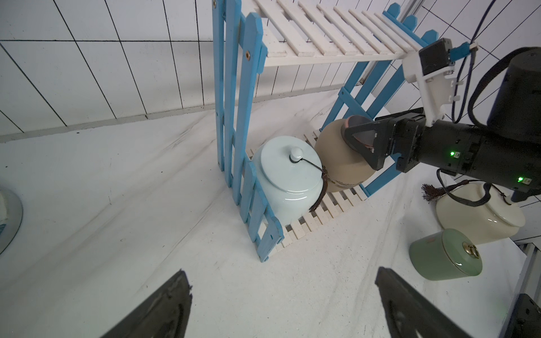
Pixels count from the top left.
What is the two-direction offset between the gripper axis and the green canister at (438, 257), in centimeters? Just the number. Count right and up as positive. (30, -21)
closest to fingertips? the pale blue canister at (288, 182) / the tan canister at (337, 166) pale blue canister
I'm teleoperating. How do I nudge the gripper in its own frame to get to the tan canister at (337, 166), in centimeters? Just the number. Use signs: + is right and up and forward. (10, -6, 24)
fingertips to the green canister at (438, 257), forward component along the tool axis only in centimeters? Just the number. 19
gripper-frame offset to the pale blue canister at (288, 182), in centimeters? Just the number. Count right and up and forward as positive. (1, -4, 16)
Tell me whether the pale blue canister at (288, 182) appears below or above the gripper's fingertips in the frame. above
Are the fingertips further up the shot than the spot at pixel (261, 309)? yes
